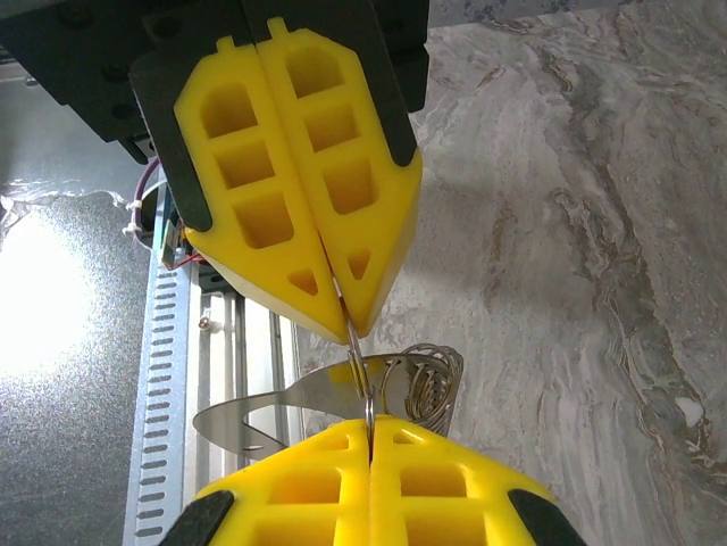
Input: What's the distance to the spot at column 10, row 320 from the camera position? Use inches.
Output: Somewhere near 15.4 inches.
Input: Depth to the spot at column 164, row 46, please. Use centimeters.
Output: Looks like 9.4 centimeters.
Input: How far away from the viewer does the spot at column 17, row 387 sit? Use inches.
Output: It's 14.2 inches away.
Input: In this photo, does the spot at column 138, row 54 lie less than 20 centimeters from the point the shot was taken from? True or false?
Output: true
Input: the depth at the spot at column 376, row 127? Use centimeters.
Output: Maybe 9.3 centimeters.
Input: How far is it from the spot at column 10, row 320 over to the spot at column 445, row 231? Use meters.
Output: Best guess: 0.401 meters.
